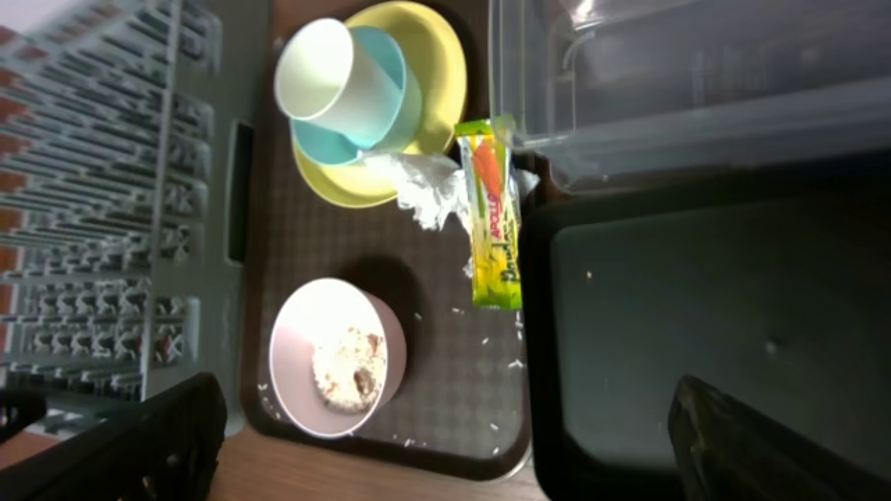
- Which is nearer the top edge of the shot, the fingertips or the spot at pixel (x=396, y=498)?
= the fingertips
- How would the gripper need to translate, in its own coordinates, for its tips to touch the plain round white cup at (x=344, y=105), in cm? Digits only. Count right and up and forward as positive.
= (-7.2, +3.0, +26.6)
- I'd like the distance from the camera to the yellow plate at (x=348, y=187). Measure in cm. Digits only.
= 41.1
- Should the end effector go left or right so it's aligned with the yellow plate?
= left
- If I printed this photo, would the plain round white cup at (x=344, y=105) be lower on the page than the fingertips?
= no
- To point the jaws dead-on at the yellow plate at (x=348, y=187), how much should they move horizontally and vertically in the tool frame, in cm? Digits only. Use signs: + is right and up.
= (-8.6, -4.9)
